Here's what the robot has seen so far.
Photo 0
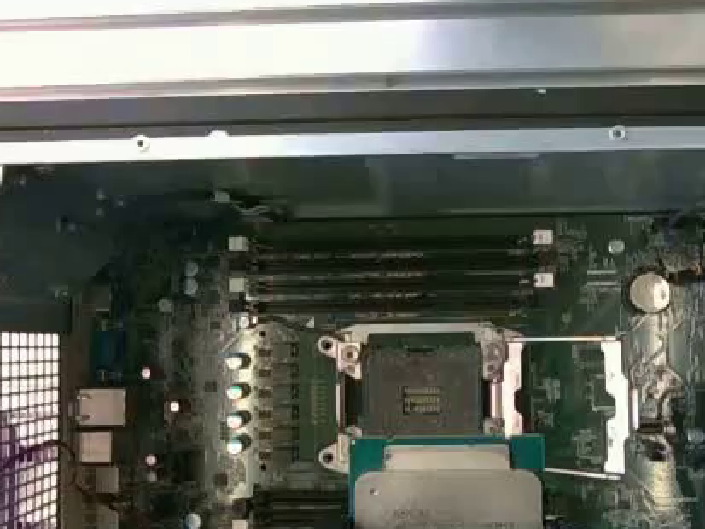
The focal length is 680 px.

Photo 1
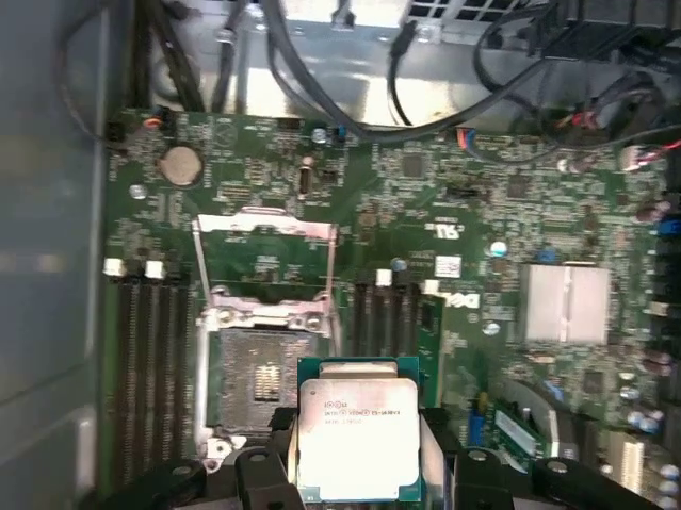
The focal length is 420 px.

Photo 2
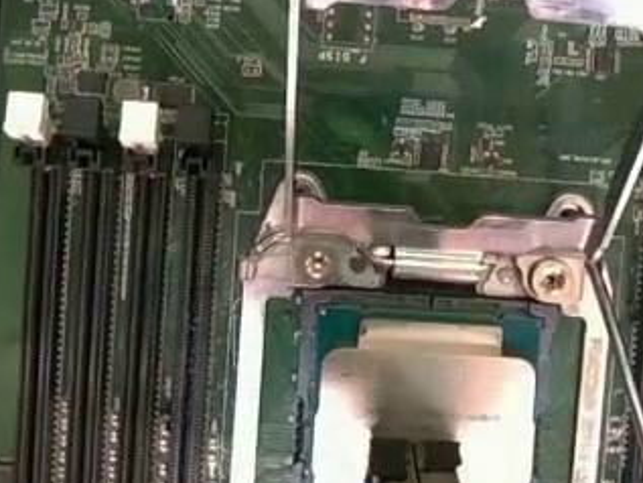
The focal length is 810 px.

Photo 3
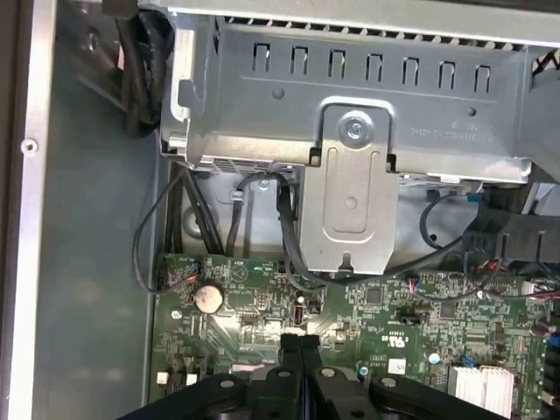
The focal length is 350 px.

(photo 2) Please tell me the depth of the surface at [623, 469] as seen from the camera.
The camera is separated from the surface at [623, 469] by 169 mm.
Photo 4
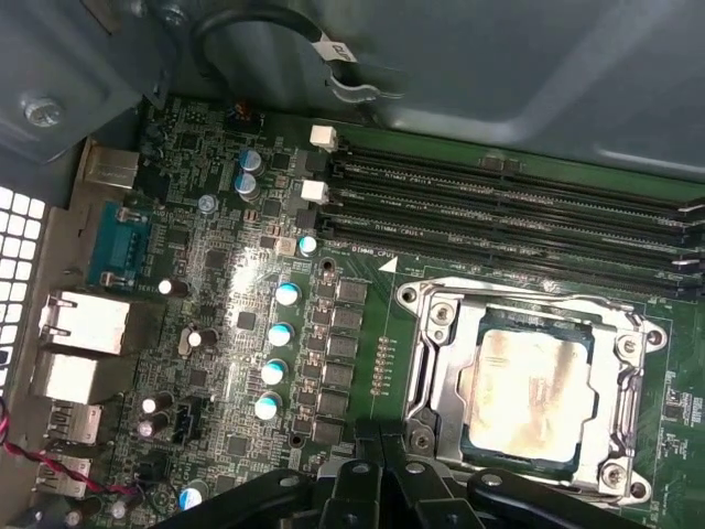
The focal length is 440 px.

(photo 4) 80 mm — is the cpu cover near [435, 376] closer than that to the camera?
no
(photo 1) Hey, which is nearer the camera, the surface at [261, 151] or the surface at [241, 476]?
Between the surface at [241, 476] and the surface at [261, 151], the nearer to the camera turns out to be the surface at [241, 476].
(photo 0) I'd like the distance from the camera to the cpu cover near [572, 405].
The distance from the camera to the cpu cover near [572, 405] comes out to 326 mm.
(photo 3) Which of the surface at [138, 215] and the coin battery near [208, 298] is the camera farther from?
Between the surface at [138, 215] and the coin battery near [208, 298], the object deeper in the scene is the coin battery near [208, 298].
